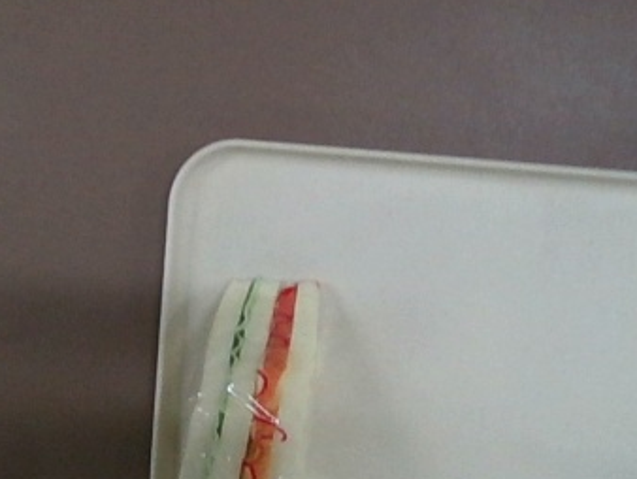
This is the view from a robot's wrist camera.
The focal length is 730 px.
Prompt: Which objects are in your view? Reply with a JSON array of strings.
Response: ["sandwich", "tray"]

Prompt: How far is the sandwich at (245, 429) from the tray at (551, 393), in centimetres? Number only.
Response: 15.2

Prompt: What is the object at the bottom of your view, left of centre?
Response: It is a sandwich in clear plastic wrap, with green and red layers between white bread.

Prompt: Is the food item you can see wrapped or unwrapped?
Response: Wrapped in clear plastic

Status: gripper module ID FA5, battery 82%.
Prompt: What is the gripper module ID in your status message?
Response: FA5

